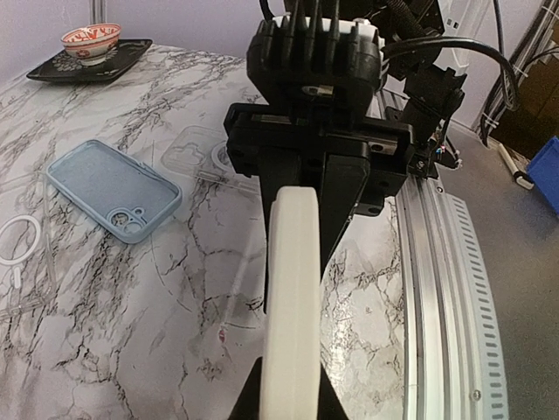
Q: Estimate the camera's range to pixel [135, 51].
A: about 18.0 in
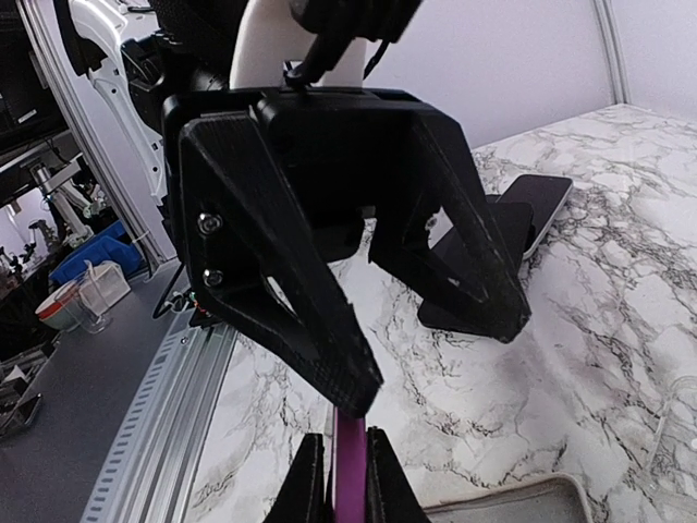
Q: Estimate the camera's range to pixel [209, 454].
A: about 10.1 in
